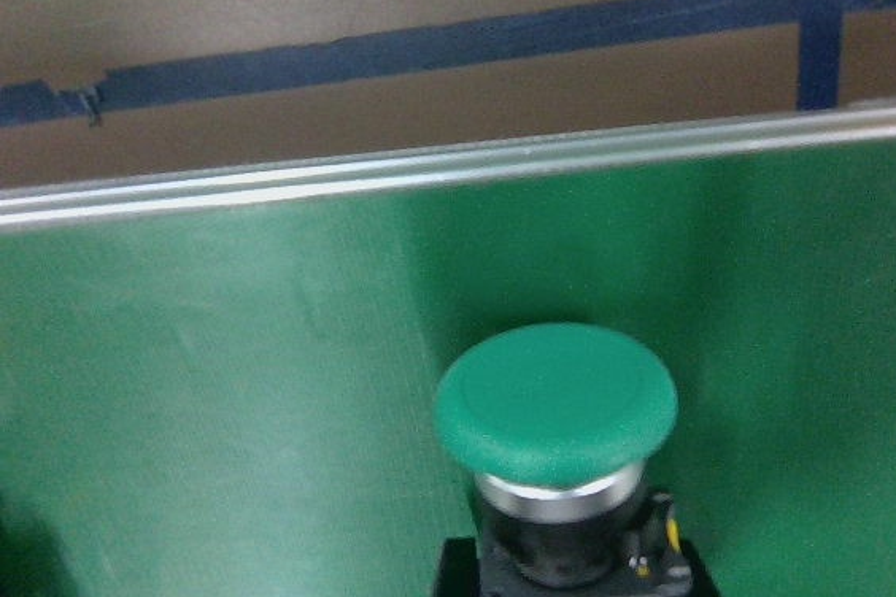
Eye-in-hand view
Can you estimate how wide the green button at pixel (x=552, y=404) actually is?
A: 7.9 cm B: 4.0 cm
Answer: B
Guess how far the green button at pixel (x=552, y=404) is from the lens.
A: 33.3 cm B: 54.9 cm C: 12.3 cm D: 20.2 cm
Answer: C
